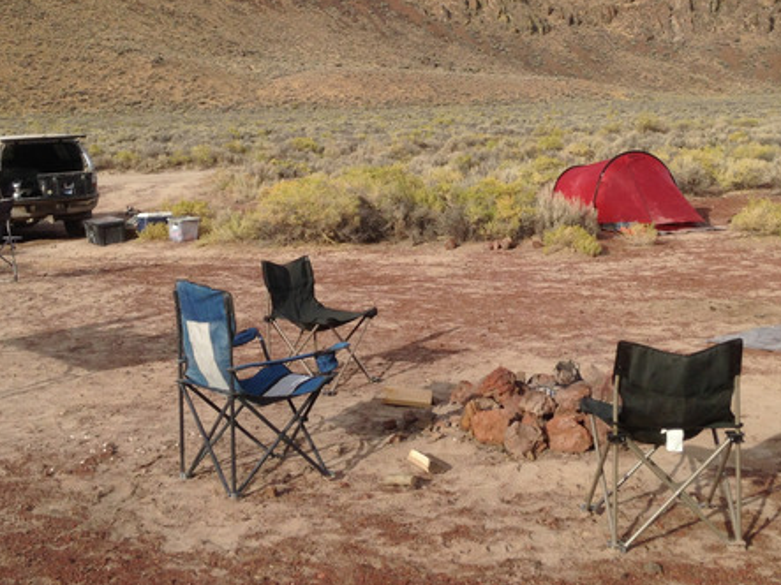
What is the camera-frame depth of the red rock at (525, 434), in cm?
566.8
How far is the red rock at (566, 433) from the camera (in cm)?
571.9
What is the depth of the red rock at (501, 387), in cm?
618.4
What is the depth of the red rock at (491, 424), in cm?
585.2
